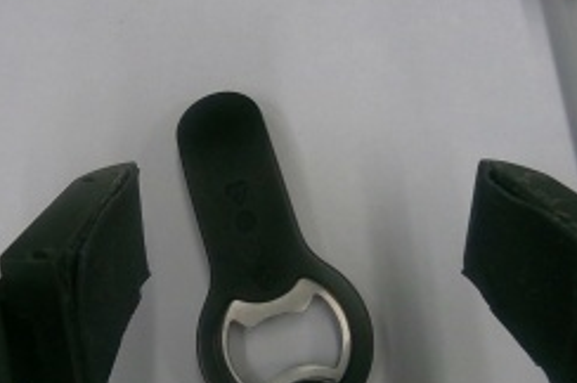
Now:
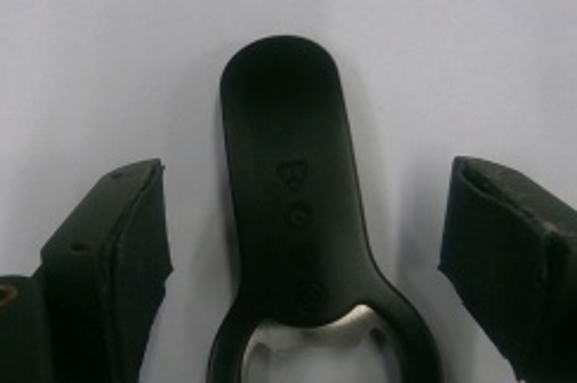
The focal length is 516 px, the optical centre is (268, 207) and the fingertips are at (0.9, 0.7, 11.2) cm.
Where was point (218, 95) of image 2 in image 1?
[177, 143]
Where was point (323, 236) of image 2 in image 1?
[266, 233]
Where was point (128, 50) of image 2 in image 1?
[106, 121]
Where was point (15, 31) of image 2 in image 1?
[19, 122]
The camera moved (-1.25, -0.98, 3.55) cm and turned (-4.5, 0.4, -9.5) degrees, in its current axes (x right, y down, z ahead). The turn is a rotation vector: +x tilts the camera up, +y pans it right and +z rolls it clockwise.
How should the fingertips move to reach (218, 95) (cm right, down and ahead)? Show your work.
Same point in image 1: (177, 143)
Lens distortion: small
Corrected for the turn = (177, 143) rotated by (4.5, -0.4, 9.5) degrees = (187, 87)
Shift in x = 187 - 218 = -31 px
Pixels from centre = 187 - 268 = -81 px
Depth = (focal length · move right - pixels from centre · move ahead) / shift = (516 · (-1.25) - (-81) · 3.55) / (-31) = (-645 - (-287.55)) / (-31) = -357.45 / (-31) = 11.5 cm
Right of the camera = (x - centre x) · depth / focal length = (218 - 268) · 11.5 / 516 = -1.1 cm
Down from the camera = (y - centre y) · depth / focal length = (95 - 207) · 11.5 / 516 = -2.5 cm
From the fingertips = (right, down, depth) - fingertips = (-1.1, -2.5, 11.5) - (0.9, 0.7, 11.2) = (-2.0, -3.2, 0.3) cm
Is that point where the fingertips would close? no
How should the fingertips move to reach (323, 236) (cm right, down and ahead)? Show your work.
Same point in image 1: (266, 233)
Lens distortion: small
Corrected for the turn = (266, 233) rotated by (4.5, -0.4, 9.5) degrees = (262, 192)
Shift in x = 262 - 323 = -61 px
Pixels from centre = 262 - 268 = -6 px
Depth = (focal length · move right - pixels from centre · move ahead) / shift = (516 · (-1.25) - (-6) · 3.55) / (-61) = (-645 - (-21.3)) / (-61) = -623.7 / (-61) = 10.2 cm
Right of the camera = (x - centre x) · depth / focal length = (323 - 268) · 10.2 / 516 = 1.1 cm
Down from the camera = (y - centre y) · depth / focal length = (236 - 207) · 10.2 / 516 = 0.6 cm
From the fingertips = (right, down, depth) - fingertips = (1.1, 0.6, 10.2) - (0.9, 0.7, 11.2) = (0.2, -0.1, -1.0) cm
Is that point where the fingertips would close? yes
